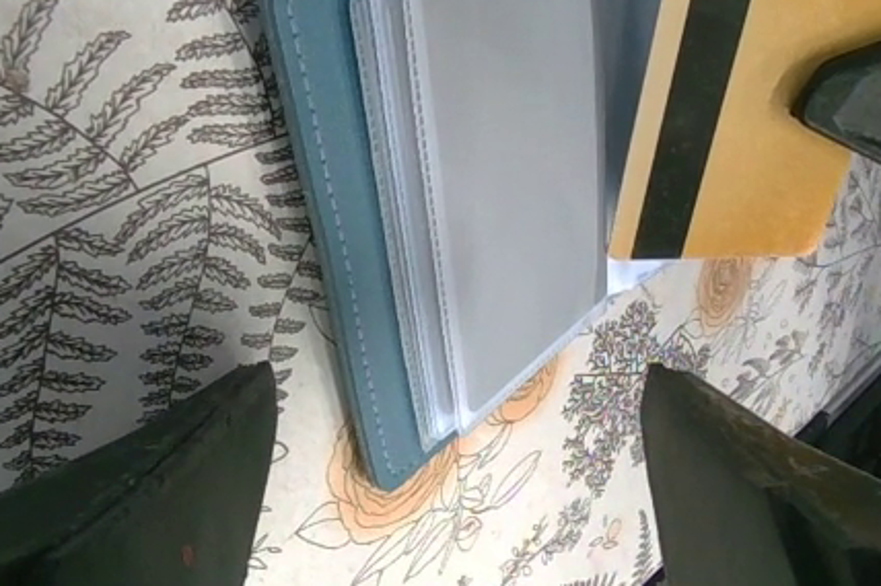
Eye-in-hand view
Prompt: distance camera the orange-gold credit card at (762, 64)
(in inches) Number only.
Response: 7.1

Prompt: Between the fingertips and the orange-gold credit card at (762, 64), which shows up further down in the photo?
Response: the fingertips

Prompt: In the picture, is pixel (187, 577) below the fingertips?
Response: yes

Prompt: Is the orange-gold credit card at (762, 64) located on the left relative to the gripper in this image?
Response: no

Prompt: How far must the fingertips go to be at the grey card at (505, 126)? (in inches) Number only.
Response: 2.0

